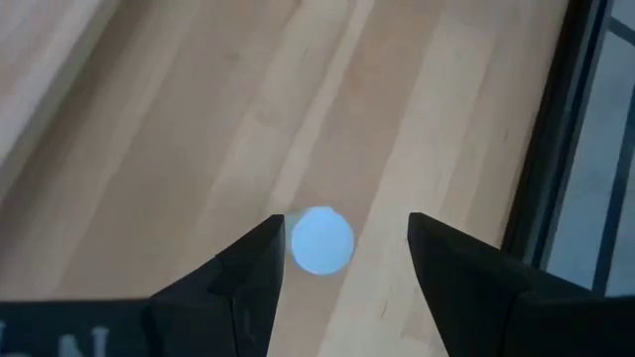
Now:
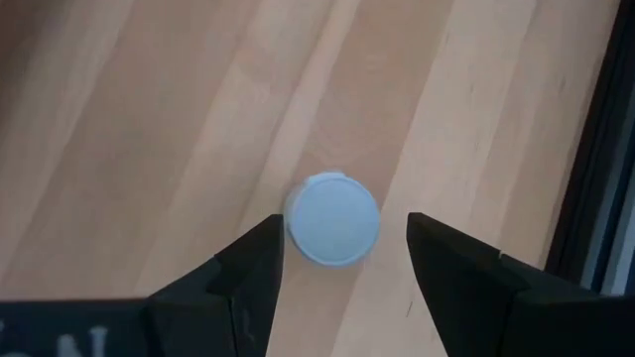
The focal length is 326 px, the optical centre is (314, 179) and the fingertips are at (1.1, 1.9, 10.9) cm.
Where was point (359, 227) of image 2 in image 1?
[344, 244]
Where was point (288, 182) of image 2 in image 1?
[289, 206]
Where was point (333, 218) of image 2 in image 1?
[326, 238]
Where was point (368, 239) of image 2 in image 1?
[348, 253]
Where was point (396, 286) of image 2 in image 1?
[372, 293]
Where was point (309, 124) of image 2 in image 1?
[307, 160]
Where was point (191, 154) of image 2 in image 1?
[213, 184]
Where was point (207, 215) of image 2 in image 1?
[223, 233]
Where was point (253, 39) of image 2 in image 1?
[264, 94]
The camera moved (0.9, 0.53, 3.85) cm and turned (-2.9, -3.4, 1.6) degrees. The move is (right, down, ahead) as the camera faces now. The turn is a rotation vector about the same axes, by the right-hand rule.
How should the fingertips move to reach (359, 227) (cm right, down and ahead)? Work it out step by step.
In image 1: (344, 244)
Lens distortion: small
Without the rotation = (344, 244) rotated by (2.9, 3.4, -1.6) degrees = (365, 226)
Parallax in x = 365 - 359 = 6 px, too small to triangulate
Depth by eye ~ 9.6 cm
Right of the camera = (x - centre x) * depth / focal length = (359 - 314) * 9.6 / 326 = 1.3 cm
Down from the camera = (y - centre y) * depth / focal length = (227 - 179) * 9.6 / 326 = 1.4 cm
Offset = (right, down, depth) - fingertips = (1.3, 1.4, 9.6) - (1.1, 1.9, 10.9) = (0.2, -0.5, -1.3) cm
Would closing now pinch that exact spot? yes
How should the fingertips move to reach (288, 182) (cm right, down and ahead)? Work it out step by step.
In image 1: (289, 206)
Lens distortion: small
Without the rotation = (289, 206) rotated by (2.9, 3.4, -1.6) degrees = (309, 190)
Parallax in x = 309 - 288 = 21 px
Pixels from centre = 309 - 314 = -5 px
Depth = (focal length * move right - pixels from centre * move ahead) / parallax = (326 * 0.9 - (-5) * 3.85) / 21 = (293.4 - (-19.25)) / 21 = 312.65 / 21 = 14.9 cm
Right of the camera = (x - centre x) * depth / focal length = (288 - 314) * 14.9 / 326 = -1.2 cm
Down from the camera = (y - centre y) * depth / focal length = (182 - 179) * 14.9 / 326 = 0.1 cm
Offset = (right, down, depth) - fingertips = (-1.2, 0.1, 14.9) - (1.1, 1.9, 10.9) = (-2.3, -1.8, 4.0) cm
Would closing now pinch that exact spot? no
